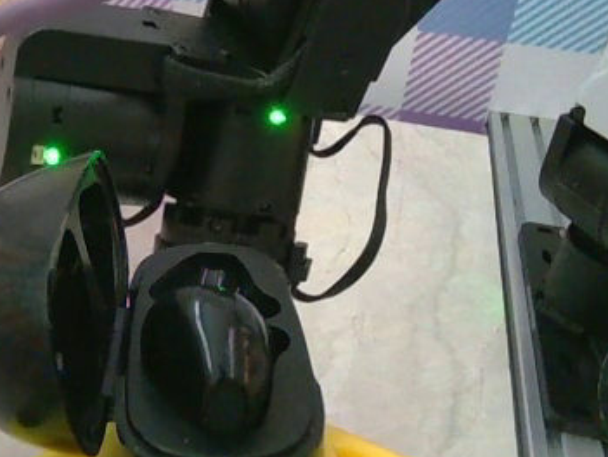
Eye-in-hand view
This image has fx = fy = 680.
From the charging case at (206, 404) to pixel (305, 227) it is 0.482 m.
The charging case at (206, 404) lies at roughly 0.058 m from the camera.
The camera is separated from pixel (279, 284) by 0.087 m.
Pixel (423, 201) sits 0.589 m from the camera.
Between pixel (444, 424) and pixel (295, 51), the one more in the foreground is pixel (295, 51).
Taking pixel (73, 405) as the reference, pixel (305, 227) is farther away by 0.481 m.
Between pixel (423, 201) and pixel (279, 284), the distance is 0.513 m.
